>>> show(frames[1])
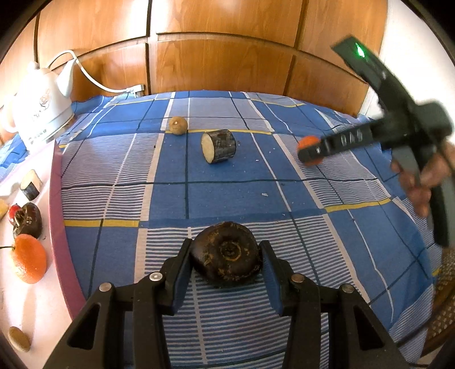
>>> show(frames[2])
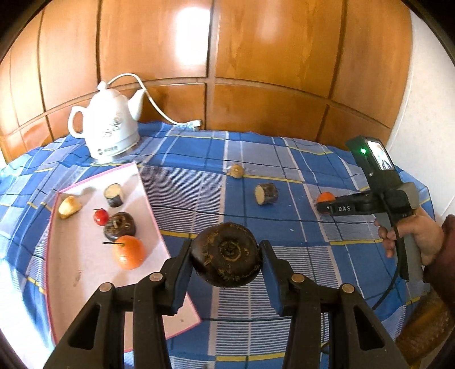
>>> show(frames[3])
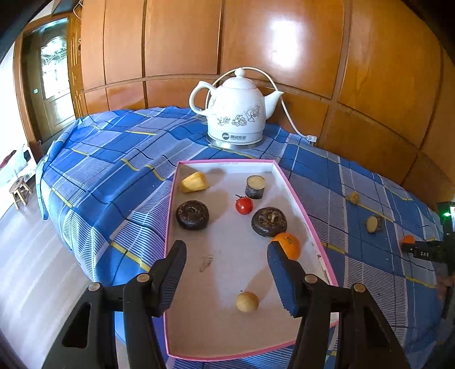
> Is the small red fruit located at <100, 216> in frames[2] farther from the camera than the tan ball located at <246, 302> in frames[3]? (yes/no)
yes
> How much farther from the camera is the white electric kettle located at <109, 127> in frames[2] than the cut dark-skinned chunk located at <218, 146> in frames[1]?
0.133 meters
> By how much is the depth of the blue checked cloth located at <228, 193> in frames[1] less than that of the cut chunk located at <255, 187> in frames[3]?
0.111 meters
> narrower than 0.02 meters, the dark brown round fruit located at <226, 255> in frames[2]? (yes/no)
no
